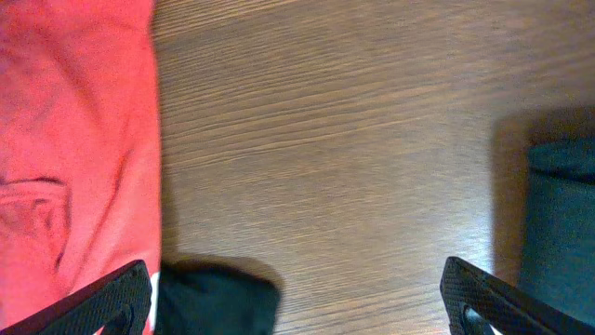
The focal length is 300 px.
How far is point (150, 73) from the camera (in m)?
0.23
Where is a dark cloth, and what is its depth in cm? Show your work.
Position in the image: (218, 301)
Edge pixels: (158, 299), (277, 302)
Apparent span = sqrt((277 - 158)^2 + (302 - 299)^2) = 119 px
Actual span: about 10.0 cm
Distance = focal length * actual span / apparent span = 300 * 10.0 / 119 = 25.2 cm
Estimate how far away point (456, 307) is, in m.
0.09
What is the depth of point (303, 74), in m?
0.23
